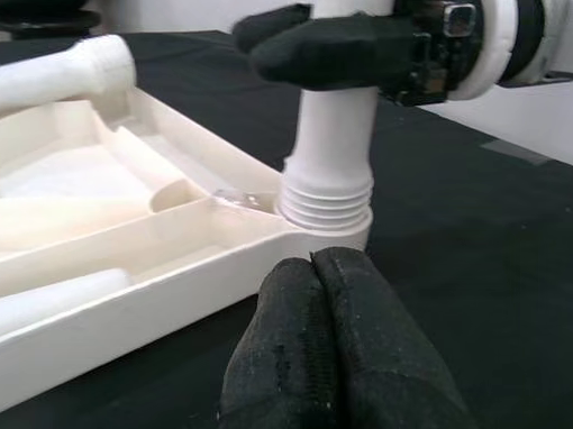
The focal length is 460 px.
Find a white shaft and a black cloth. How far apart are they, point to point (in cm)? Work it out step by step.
White shaft: at (98, 65), depth ≈ 36.0 cm
Black cloth: at (510, 256), depth ≈ 28.7 cm
Difference in the image plane ≈ 32.8 cm
Depth difference = 36.0 − 28.7 = 7.3 cm
Total distance = √(difference in the image plane² + depth difference²) = √(32.8² + 7.3²) = 33.6 cm
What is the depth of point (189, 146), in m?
0.35
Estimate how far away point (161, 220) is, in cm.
22.0
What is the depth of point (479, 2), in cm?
18.1
